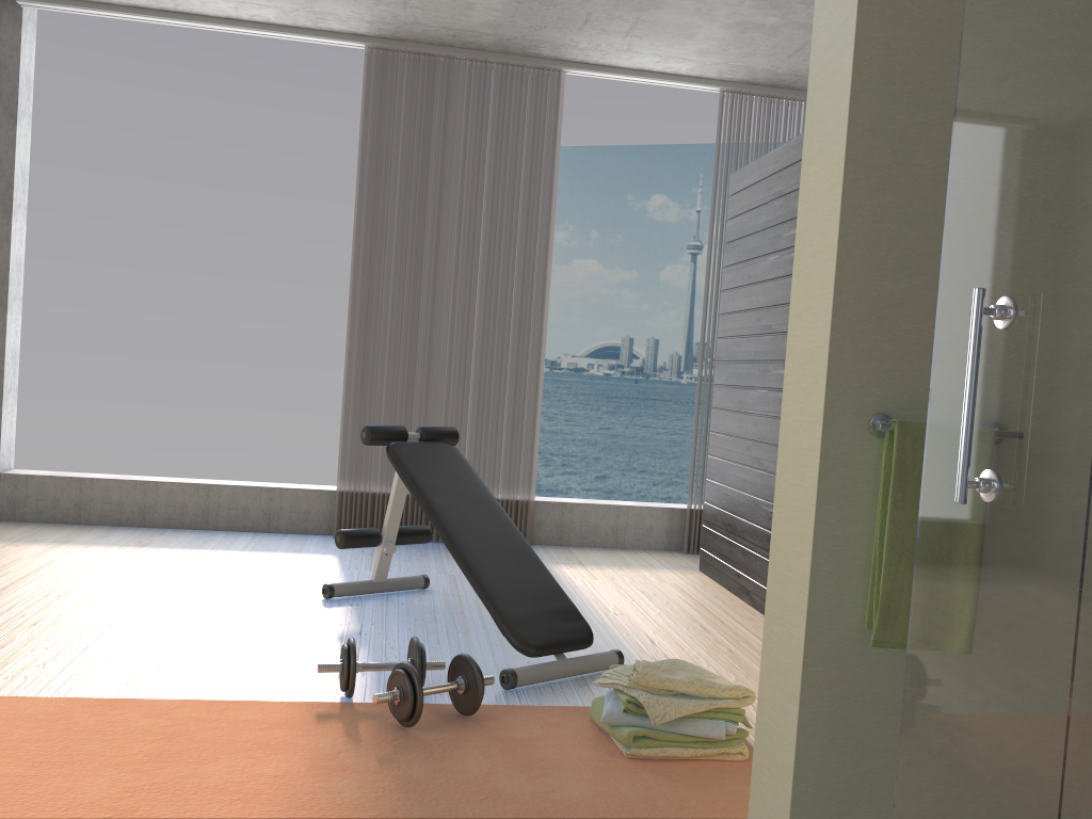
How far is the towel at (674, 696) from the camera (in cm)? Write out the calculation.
Edges: (595, 681), (755, 700)
True span ≈ 45.9 cm
Span in pixels = √((755 - 595)² + (700 - 681)²) = 161 px
Focal length ≈ 950 px
Distance = focal length · true span / span in pixels = 950 · 45.9 / 161 = 270.8 cm
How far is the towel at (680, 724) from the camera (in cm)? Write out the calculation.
Edges: (603, 697), (734, 734)
True span ≈ 39.0 cm
Span in pixels = √((734 - 603)² + (734 - 697)²) = 136 px
Distance = focal length · true span / span in pixels = 950 · 39.0 / 136 = 272.4 cm
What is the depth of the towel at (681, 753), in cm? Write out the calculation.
Edges: (620, 750), (749, 750)
True span ≈ 36.5 cm
Span in pixels = 749 - 620 = 129 px
Distance = focal length · true span / span in pixels = 950 · 36.5 / 129 = 268.8 cm
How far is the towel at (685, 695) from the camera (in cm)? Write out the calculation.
Edges: (599, 686), (744, 686)
True span ≈ 41.6 cm
Span in pixels = 744 - 599 = 145 px
Distance = focal length · true span / span in pixels = 950 · 41.6 / 145 = 272.6 cm
